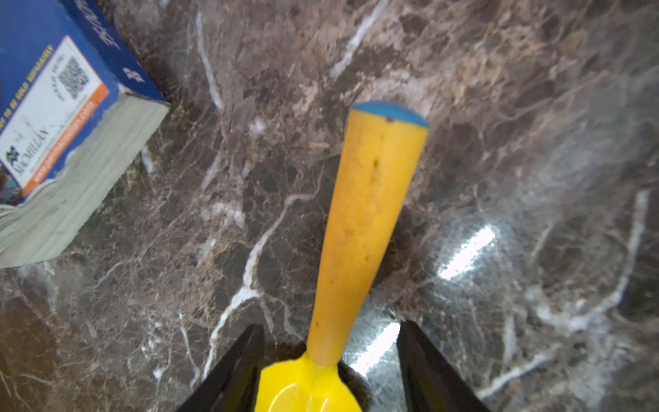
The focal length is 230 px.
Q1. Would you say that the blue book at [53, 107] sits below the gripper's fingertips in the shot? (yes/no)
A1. No

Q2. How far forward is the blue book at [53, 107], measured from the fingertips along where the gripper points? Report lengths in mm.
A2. 45mm

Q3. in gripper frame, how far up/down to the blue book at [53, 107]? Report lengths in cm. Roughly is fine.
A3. 8cm up

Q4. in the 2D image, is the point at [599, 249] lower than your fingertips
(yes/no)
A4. No

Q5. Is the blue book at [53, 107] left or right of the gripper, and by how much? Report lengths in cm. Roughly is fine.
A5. 12cm left

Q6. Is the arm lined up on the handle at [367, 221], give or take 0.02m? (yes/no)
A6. No

